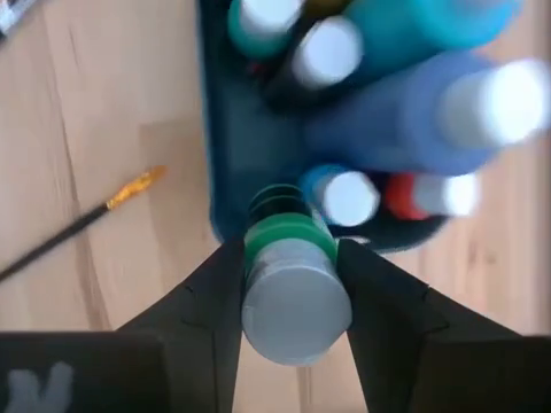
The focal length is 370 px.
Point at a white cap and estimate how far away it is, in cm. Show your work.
Position in the image: (502, 103)
Edge pixels: (490, 69), (512, 143)
Size in pixels = sqrt((512 - 490)**2 + (143 - 69)**2) = 77 px
True size ~ 2.6 cm
Distance = focal length * true size / size in pixels = 370 * 2.6 / 77 = 12.5 cm
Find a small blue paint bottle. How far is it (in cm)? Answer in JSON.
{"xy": [262, 18], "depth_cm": 16.3}
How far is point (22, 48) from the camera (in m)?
0.236
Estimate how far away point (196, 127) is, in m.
0.262
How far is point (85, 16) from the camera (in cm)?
24.0
